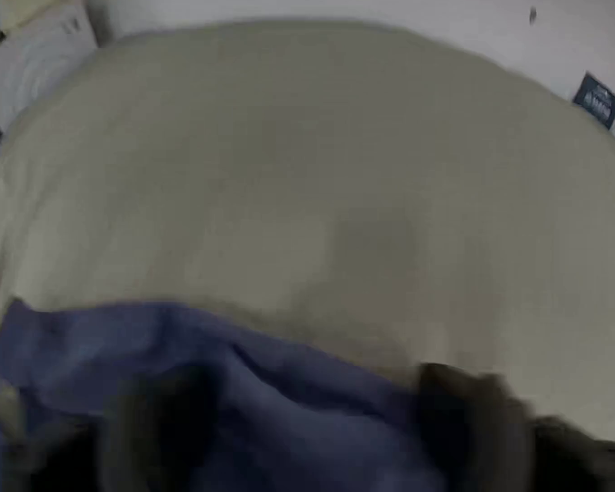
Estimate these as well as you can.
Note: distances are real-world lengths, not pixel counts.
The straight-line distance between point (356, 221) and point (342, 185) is 0.028 m.
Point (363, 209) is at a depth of 0.144 m.
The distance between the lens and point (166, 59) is 0.319 m.
